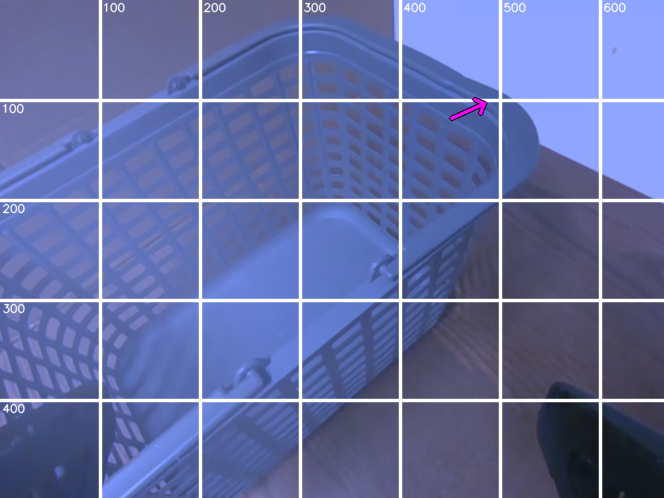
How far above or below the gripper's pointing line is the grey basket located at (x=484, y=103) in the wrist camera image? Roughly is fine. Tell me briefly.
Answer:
About 0.02 m up.
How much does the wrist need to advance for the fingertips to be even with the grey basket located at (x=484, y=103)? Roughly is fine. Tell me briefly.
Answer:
Looks like 0.28 m.
